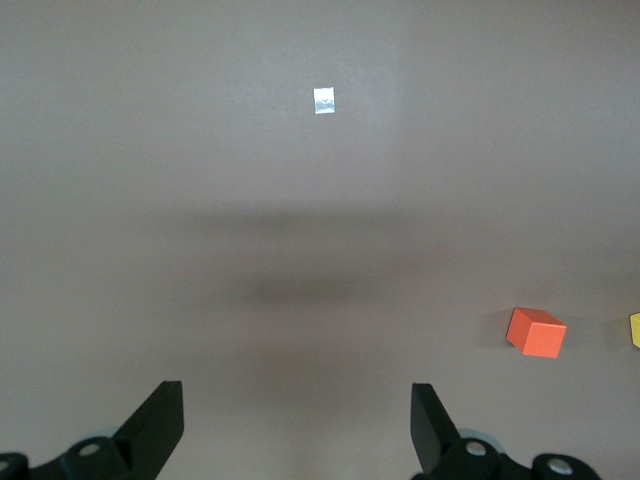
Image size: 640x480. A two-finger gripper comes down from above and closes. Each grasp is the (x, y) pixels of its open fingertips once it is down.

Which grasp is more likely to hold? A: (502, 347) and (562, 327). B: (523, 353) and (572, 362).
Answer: A

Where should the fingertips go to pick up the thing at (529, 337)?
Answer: [[525, 357], [542, 302]]

